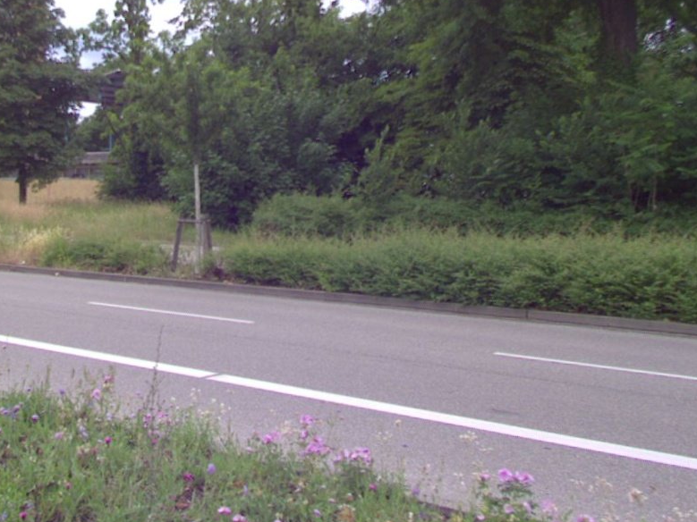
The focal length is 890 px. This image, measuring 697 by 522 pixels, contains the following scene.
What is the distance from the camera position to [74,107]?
1529 inches

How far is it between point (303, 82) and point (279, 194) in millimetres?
8562

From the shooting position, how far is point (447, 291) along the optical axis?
1311 cm

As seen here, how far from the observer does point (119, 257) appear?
16.9 metres

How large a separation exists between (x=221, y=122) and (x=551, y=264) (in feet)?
21.0

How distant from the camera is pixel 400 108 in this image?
105 feet

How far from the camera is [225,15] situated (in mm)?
35893

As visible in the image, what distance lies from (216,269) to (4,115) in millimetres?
26199

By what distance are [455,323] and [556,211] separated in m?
8.54

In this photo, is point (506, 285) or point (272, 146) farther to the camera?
point (272, 146)

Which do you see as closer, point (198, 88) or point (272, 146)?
point (198, 88)

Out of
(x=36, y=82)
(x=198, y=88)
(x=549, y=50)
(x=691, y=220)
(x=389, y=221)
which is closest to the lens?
(x=198, y=88)

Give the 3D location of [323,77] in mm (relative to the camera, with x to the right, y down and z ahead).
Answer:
(-996, -7080, 35457)

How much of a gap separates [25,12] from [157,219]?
1200 centimetres

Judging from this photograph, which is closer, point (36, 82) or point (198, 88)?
point (198, 88)

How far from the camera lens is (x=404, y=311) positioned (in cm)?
1283

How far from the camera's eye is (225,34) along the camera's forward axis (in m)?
29.8

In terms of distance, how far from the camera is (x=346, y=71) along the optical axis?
37.9 metres

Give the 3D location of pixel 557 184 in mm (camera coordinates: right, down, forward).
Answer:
(4257, -1598, 19774)

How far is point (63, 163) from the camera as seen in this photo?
1395 inches

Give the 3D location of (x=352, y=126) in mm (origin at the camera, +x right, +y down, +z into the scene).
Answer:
(132, -4578, 31679)

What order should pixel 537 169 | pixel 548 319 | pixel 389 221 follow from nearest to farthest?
pixel 548 319, pixel 537 169, pixel 389 221

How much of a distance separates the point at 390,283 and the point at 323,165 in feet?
52.0
